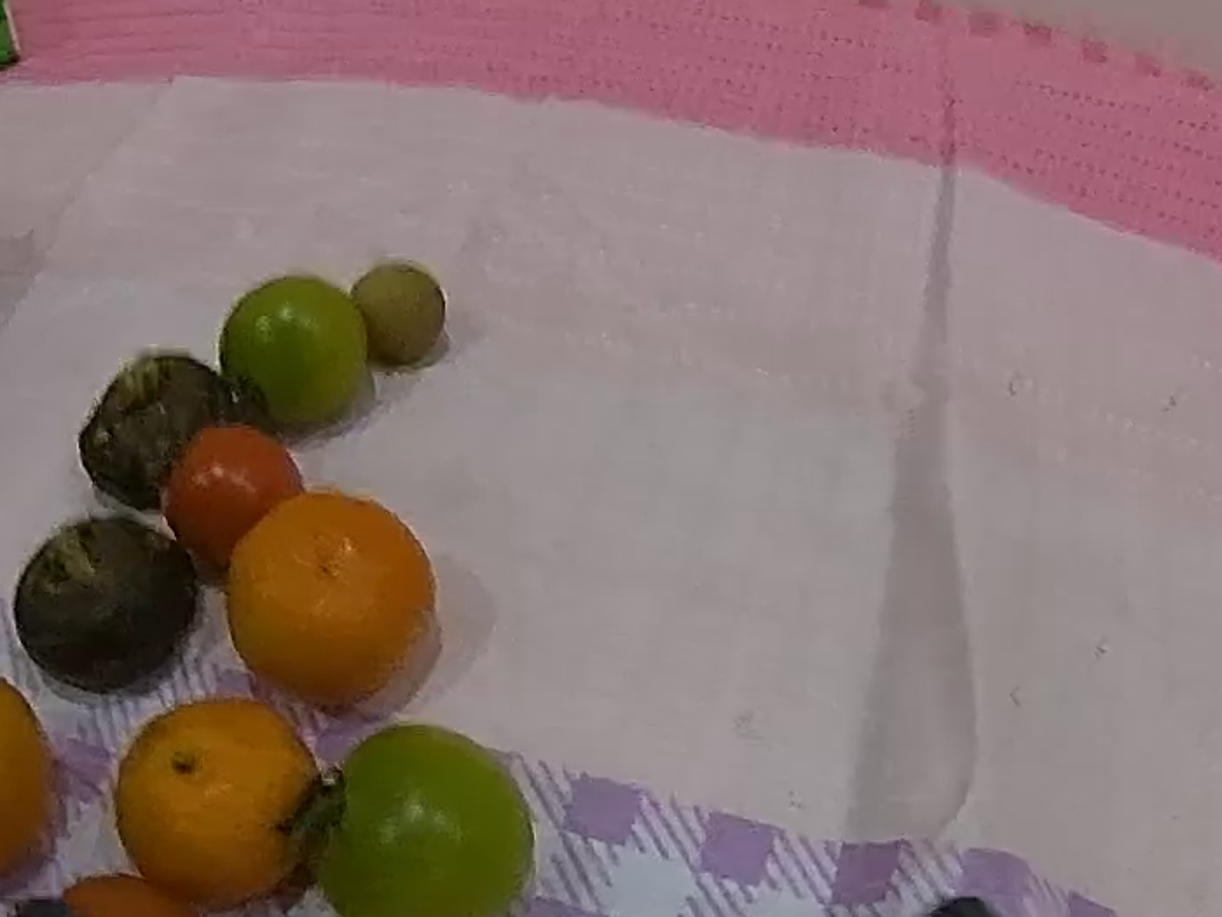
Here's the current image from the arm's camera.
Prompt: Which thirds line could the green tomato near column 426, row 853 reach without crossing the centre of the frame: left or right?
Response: left

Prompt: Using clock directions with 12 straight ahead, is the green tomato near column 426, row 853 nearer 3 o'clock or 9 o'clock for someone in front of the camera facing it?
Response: 3 o'clock

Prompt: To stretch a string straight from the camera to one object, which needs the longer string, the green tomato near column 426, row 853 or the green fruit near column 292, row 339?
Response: the green fruit

